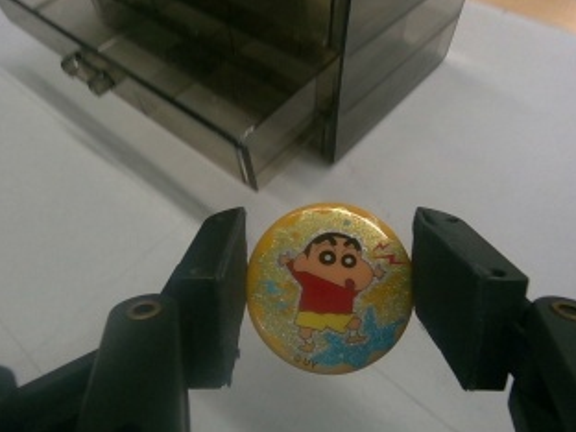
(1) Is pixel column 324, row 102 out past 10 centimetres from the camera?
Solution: yes
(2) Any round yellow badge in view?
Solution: yes
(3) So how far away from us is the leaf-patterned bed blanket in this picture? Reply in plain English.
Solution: I don't see the leaf-patterned bed blanket anywhere in the frame.
